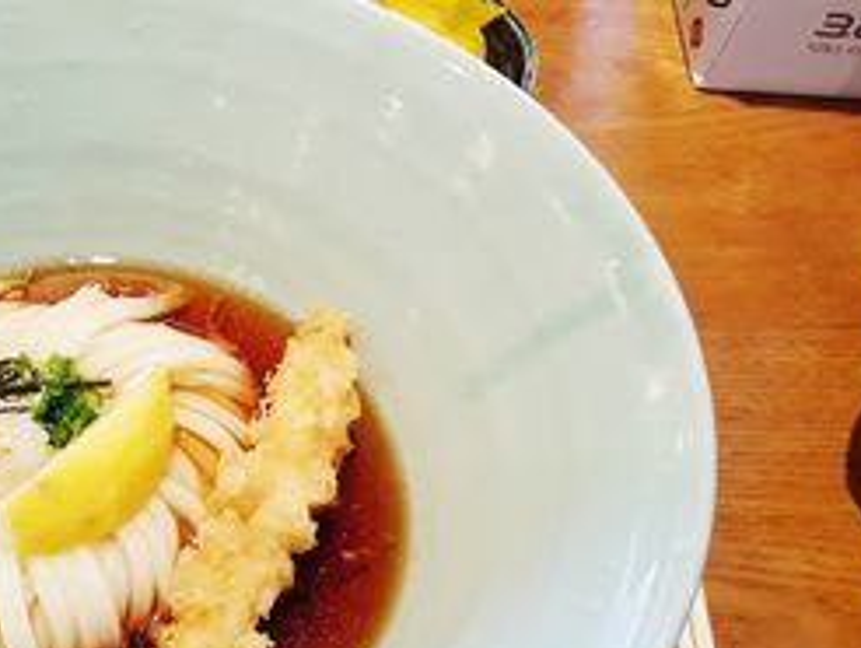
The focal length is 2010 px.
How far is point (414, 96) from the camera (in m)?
0.55
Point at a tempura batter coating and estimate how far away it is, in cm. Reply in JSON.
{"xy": [232, 569], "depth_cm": 55.7}
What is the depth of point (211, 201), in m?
0.60
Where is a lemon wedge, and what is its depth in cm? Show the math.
Location: (92, 474)
Opposite edges: (12, 548), (169, 404)
Apparent size = √((169 − 12)² + (548 − 404)²) = 213 px
Real size ≈ 5.9 cm
Distance from the camera = focal length × real size / apparent size = 2010 × 5.9 / 213 = 55.7 cm
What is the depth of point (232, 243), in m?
0.61
